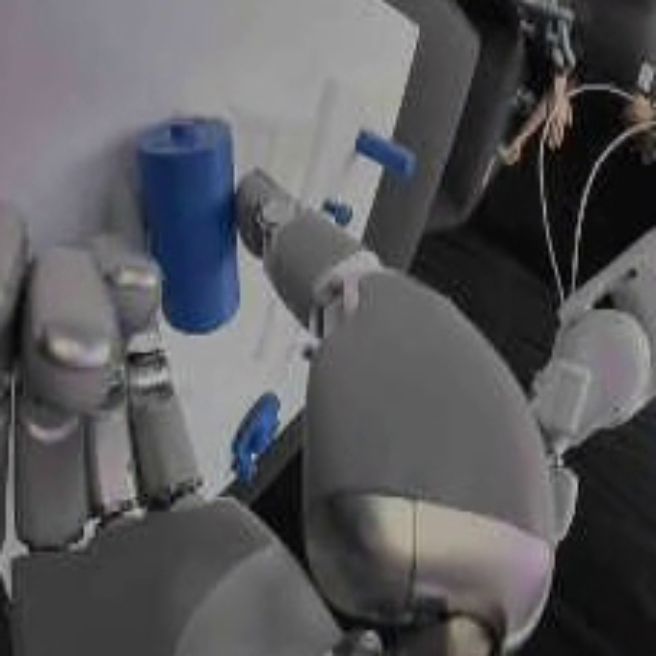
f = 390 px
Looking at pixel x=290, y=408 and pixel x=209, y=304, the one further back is pixel x=290, y=408.
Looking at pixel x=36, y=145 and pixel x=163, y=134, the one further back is pixel x=163, y=134.
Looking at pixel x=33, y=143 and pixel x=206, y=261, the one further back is pixel x=206, y=261.
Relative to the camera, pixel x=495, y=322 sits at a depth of 229cm.
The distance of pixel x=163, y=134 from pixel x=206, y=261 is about 4cm.
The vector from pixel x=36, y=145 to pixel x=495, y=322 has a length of 246cm.
